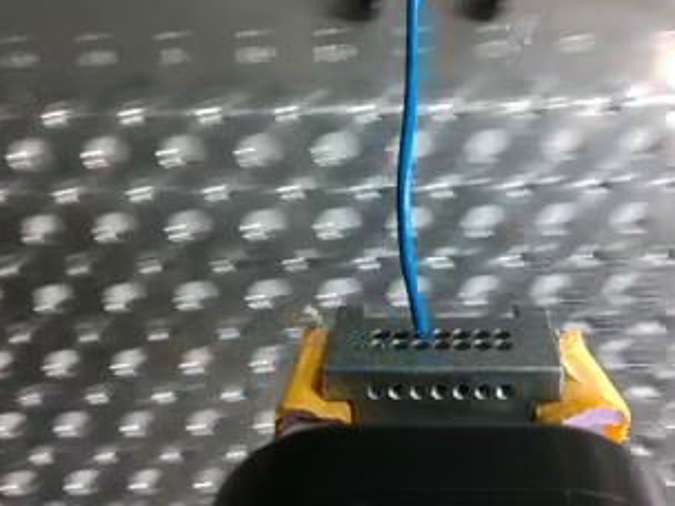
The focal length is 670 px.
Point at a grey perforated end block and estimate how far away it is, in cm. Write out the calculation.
Pixel: (487, 362)
Opposite edges: (325, 358), (558, 358)
Apparent span = 558 - 325 = 233 px
Real span: about 4.0 cm
Distance from the camera = focal length * real span / apparent span = 670 * 4.0 / 233 = 11.5 cm
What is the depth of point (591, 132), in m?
0.172
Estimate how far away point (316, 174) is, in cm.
17.6
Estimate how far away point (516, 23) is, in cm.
16.4
